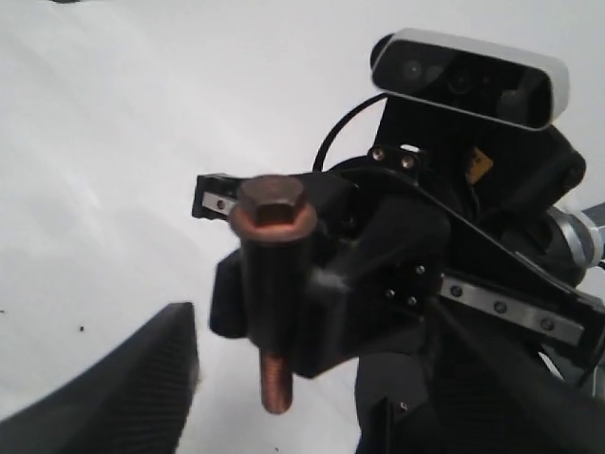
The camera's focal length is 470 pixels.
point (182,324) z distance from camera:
0.11 meters
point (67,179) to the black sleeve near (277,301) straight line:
0.36 meters
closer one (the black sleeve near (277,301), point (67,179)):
the black sleeve near (277,301)
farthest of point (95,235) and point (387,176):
point (95,235)
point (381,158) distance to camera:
0.19 meters
